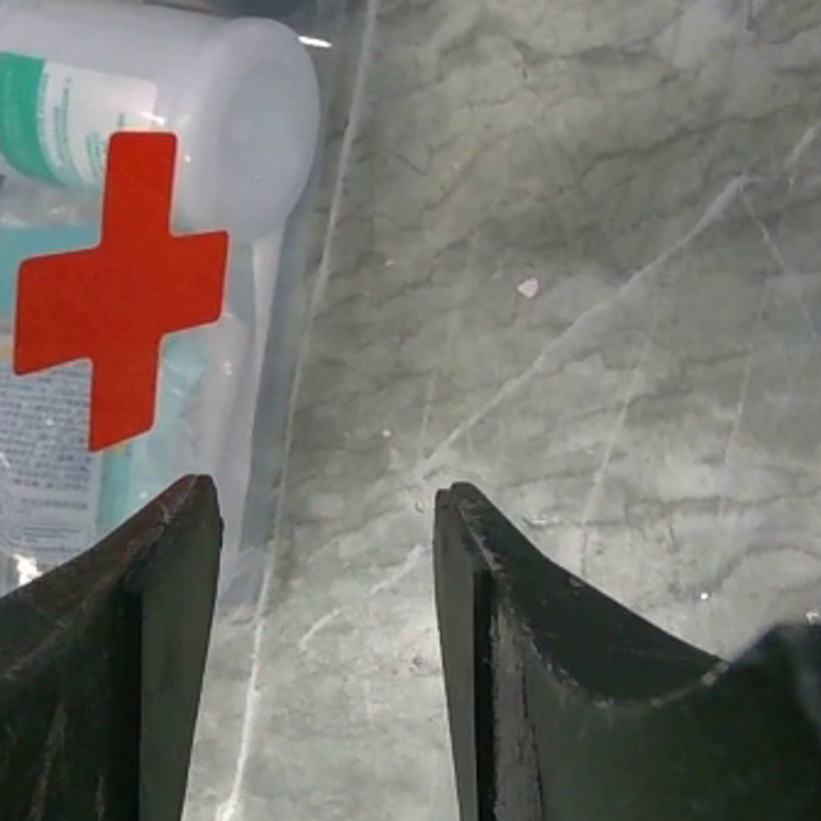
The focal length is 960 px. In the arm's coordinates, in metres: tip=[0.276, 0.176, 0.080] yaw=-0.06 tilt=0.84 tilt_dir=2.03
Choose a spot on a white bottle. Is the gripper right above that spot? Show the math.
White bottle: at (59, 67)
Going straight down, the gripper lands at: (503, 413)
Gap right in the picture ≈ -0.074 m
Gap up in the picture ≈ 0.071 m
Picture right, in the arm's axes = (cos(yaw), sin(yaw)) = (cos(-0.06), sin(-0.06)) = (0.998, -0.060)
Picture up, in the arm's axes = (-sin(yaw), cos(yaw)) = (0.060, 0.998)
Move = gap right * picture right + gap up * picture up = -0.074 * (0.998, -0.060) + 0.071 * (0.060, 0.998) = (-0.070, 0.075) m
New position = tip + move = (0.276, 0.176) + (-0.070, 0.075) = (0.206, 0.251) m
Length of the move = sqrt((-0.070)^2 + 0.075^2) = 0.103 m
Lined up (within 0.02 m)? 0.103 >= 0.02, so no
